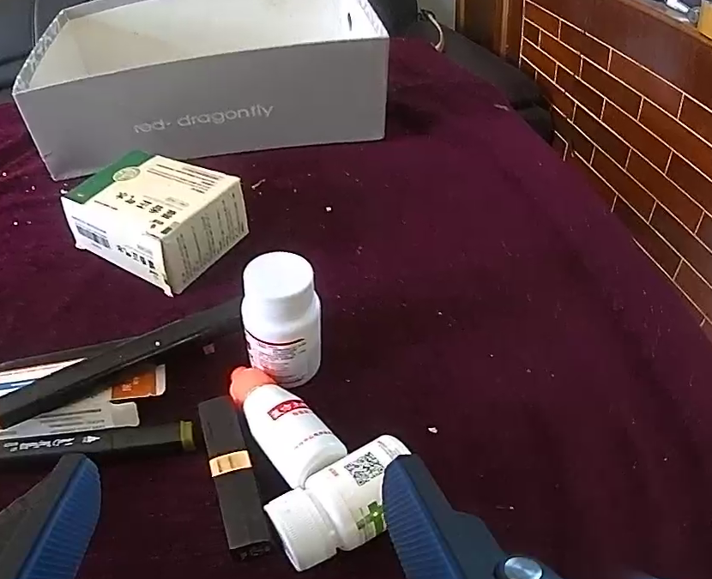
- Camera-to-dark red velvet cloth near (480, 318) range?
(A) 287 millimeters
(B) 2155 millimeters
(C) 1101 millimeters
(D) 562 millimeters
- A
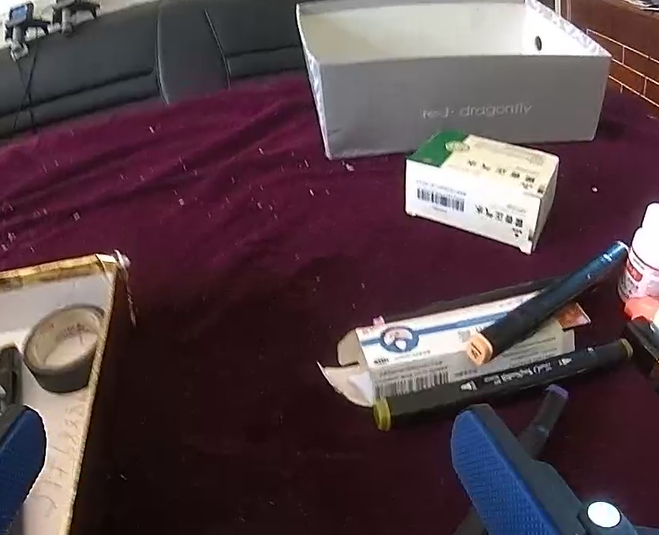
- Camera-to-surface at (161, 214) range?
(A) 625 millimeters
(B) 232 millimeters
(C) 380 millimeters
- C
